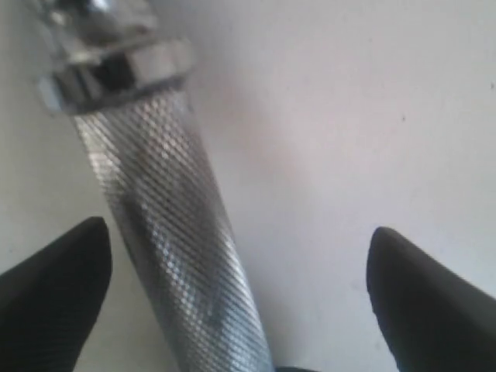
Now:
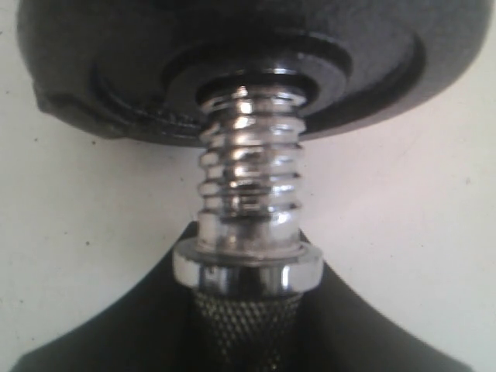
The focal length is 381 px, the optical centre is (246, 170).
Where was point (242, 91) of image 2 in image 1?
out of view
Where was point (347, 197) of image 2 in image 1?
out of view
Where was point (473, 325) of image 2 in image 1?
out of view
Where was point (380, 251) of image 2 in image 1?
out of view
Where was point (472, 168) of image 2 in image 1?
out of view
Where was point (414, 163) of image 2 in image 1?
out of view
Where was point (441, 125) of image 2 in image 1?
out of view
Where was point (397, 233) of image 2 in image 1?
out of view
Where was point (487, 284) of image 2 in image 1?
out of view
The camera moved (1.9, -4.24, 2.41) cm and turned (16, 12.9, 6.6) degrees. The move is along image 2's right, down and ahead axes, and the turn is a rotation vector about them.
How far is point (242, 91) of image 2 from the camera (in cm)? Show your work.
Match in image 1: out of view, so can't triangulate
Depth by eye: about 8.2 cm
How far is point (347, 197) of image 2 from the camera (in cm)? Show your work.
Match in image 1: out of view, so can't triangulate
Depth by eye: about 17.3 cm
